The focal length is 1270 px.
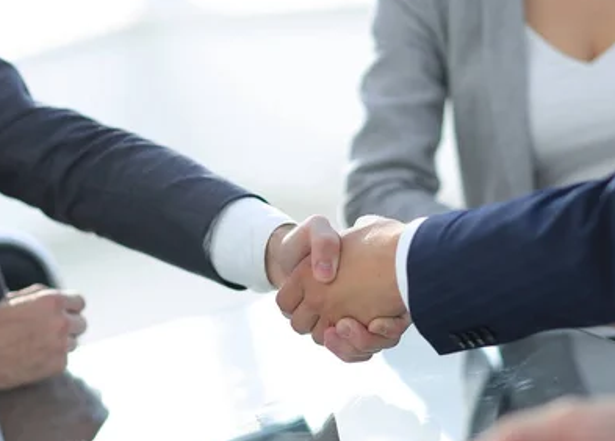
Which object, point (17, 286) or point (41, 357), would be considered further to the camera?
point (17, 286)

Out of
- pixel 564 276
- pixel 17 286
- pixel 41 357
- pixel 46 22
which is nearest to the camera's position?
pixel 564 276

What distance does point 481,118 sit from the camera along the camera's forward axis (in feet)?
5.98

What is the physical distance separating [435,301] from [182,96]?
2.65 metres

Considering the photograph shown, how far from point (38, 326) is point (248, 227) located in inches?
11.1

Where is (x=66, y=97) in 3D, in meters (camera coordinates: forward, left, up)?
(3.70, 0.70, 0.35)

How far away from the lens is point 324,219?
5.11 feet

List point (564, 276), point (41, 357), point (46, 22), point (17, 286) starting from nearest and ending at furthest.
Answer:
1. point (564, 276)
2. point (41, 357)
3. point (17, 286)
4. point (46, 22)

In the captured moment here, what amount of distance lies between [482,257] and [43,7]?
8.32 feet

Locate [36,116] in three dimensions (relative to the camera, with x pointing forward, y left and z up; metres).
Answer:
(1.73, 0.37, 0.14)

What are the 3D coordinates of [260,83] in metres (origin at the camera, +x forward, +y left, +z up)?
(3.79, 0.14, 0.40)

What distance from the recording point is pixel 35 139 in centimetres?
172

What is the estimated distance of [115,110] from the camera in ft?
12.5

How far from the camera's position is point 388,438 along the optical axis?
4.01 ft

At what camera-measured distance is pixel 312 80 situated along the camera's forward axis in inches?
146

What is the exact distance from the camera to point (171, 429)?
1347 millimetres

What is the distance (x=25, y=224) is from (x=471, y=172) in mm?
2045

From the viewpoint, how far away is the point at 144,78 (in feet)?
12.7

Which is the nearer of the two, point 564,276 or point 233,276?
point 564,276

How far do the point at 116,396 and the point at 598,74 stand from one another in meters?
0.80

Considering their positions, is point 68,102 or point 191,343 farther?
point 68,102

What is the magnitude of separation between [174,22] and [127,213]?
2277mm

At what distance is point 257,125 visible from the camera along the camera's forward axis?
3823mm
